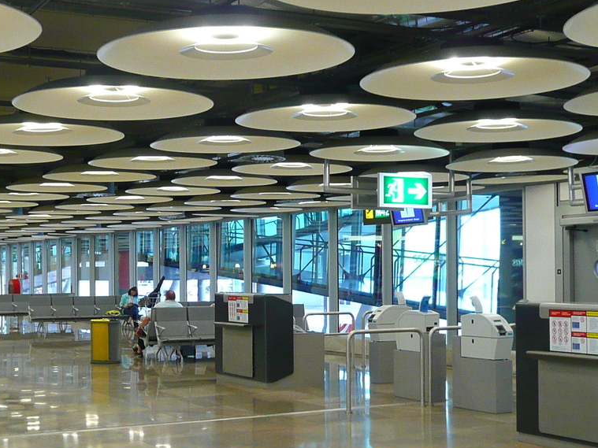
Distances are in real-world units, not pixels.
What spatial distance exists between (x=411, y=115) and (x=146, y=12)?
3.75 meters

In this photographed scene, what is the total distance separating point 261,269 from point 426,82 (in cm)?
2294

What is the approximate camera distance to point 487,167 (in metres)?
15.1

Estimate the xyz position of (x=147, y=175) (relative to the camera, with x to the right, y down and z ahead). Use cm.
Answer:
(-280, -89, 1620)

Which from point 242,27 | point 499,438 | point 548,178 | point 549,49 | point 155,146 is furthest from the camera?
point 548,178

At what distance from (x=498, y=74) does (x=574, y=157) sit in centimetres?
776

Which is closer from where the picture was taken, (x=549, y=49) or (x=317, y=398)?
(x=549, y=49)

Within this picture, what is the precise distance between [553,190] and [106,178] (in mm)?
9623

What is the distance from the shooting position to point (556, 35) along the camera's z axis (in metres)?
9.29

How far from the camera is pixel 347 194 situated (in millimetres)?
22270

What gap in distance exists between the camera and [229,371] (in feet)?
48.8

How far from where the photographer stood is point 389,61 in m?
8.80

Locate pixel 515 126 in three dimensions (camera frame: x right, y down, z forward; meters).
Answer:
(2.62, -1.18, 11.04)

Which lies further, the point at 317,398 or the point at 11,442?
the point at 317,398

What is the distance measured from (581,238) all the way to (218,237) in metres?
16.8

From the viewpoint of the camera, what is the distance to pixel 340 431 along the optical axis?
32.9 ft

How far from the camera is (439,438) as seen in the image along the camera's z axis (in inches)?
378

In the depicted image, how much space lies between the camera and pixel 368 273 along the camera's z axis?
2562cm

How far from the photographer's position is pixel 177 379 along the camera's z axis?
15302 mm

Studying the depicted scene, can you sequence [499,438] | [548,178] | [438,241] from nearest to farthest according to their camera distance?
[499,438]
[548,178]
[438,241]

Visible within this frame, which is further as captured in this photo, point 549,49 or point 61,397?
point 61,397

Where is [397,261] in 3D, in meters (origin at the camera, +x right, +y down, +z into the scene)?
(2.67, 1.02, 24.36)

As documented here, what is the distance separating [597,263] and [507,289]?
291 cm
